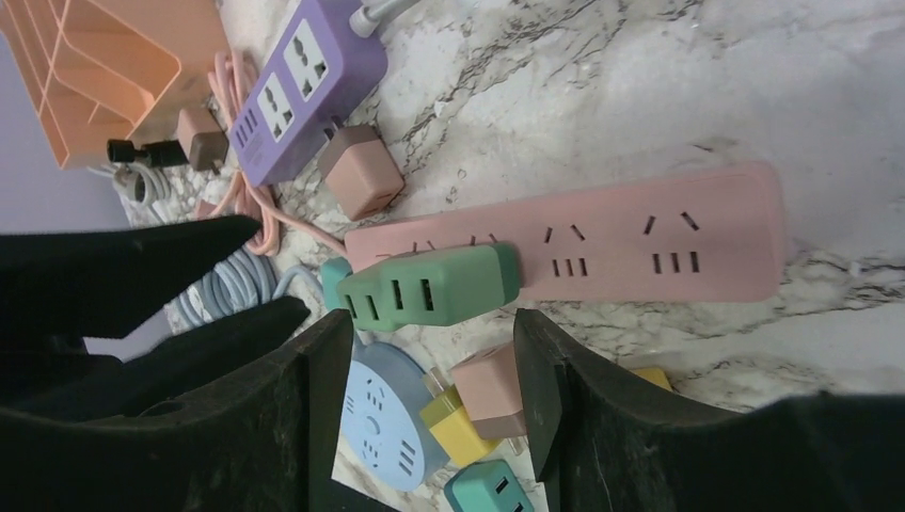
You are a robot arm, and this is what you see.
- where's the round blue socket hub relative to the fingertips? xyz in centimeters, axes x right, y up, z backward
= (-3.5, -11.6, -17.8)
- Using camera axes x right, y up, z backward, what displacement in centimeters would take the gripper's fingertips to the pink power strip?
= (8.2, 2.5, -1.0)
